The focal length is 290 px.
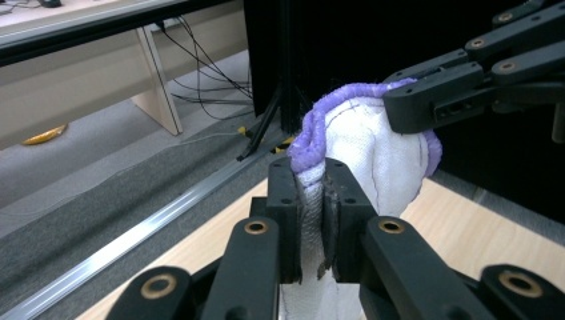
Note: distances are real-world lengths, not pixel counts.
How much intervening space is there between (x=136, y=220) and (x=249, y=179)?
0.53 meters

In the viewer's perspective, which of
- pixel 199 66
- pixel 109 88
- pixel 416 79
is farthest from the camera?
pixel 199 66

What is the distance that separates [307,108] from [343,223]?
1.45m

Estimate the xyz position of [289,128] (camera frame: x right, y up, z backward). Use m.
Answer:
(0.040, 0.176, -1.610)

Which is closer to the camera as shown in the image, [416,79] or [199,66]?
[416,79]

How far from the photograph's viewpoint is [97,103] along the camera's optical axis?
52.09 inches

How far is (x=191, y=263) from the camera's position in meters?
0.43

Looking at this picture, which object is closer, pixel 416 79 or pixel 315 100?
pixel 416 79

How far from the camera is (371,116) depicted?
0.13m

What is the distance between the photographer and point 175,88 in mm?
2053

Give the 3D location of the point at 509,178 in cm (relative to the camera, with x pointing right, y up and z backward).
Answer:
(71.6, -5.6, -90.4)

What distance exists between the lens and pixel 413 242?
61 millimetres

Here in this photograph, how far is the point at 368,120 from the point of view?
0.410 ft

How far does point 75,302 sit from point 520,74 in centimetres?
131.9

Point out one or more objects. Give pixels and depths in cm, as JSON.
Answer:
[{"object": "purple hem", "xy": [313, 136], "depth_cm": 10.7}]

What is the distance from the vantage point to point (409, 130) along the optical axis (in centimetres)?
12.3

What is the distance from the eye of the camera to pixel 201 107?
6.247ft

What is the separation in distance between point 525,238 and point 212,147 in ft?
4.60
